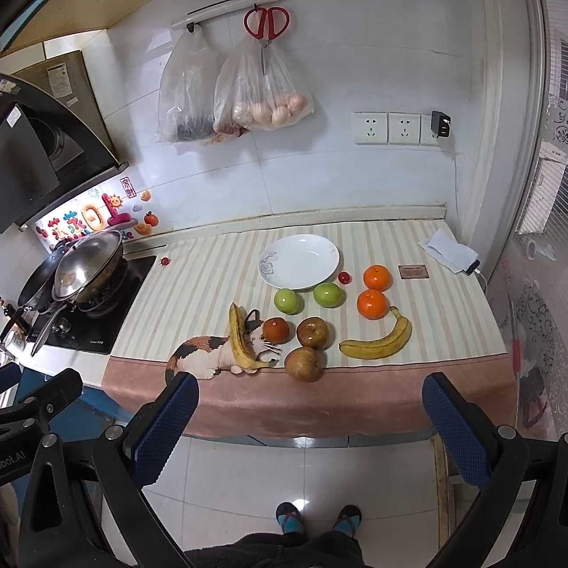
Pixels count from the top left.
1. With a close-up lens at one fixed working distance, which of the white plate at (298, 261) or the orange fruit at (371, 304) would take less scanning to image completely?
The orange fruit.
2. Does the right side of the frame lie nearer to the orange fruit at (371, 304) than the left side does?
Yes.
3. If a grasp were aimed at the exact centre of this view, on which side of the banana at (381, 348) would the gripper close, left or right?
Left.
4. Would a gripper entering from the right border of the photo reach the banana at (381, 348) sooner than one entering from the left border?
Yes.
